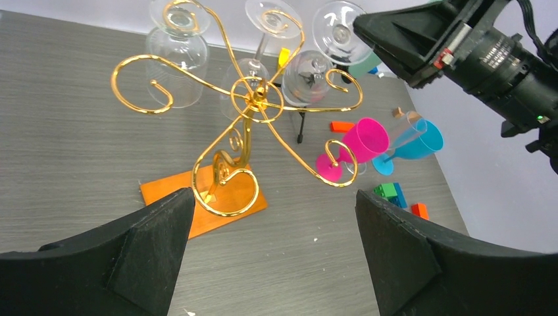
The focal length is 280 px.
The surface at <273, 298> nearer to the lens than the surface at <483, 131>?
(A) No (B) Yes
B
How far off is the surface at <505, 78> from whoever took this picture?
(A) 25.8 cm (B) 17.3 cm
A
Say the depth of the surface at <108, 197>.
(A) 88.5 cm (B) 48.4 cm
B
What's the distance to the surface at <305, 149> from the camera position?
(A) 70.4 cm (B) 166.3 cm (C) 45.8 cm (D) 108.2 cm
A
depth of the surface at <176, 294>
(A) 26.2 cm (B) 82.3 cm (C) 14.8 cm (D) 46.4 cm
D
